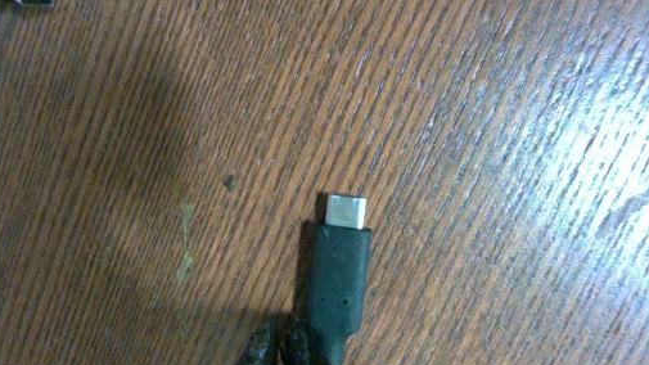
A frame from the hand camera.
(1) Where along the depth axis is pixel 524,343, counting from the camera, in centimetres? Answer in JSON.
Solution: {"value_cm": 9.5}
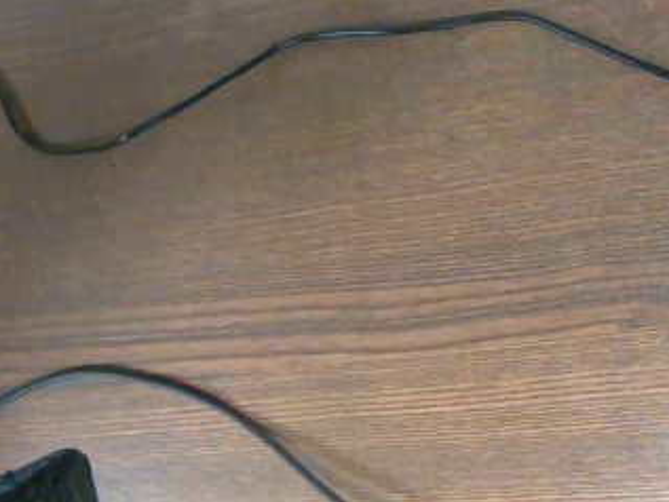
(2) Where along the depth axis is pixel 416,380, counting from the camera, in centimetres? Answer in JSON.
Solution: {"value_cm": 30.4}
